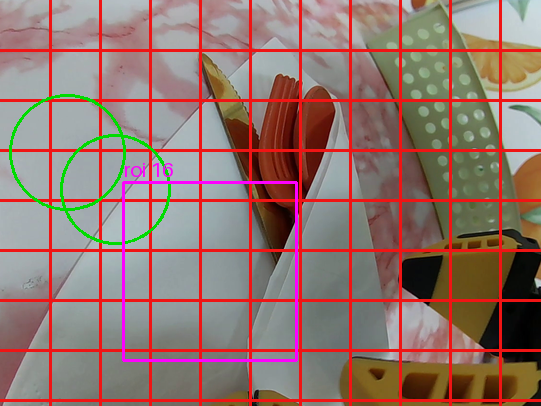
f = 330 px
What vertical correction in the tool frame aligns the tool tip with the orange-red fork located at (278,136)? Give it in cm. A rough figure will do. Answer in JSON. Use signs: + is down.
{"down_cm": -7}
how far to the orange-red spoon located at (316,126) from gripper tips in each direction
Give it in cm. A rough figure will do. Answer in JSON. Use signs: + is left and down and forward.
{"left_cm": -3, "down_cm": -7, "forward_cm": 6}
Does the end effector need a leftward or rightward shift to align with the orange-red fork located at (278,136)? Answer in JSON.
{"result": "right"}
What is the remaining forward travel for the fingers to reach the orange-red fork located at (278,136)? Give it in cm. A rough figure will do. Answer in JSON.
{"result_cm": 5}
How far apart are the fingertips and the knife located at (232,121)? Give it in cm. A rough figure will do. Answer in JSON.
{"result_cm": 9}
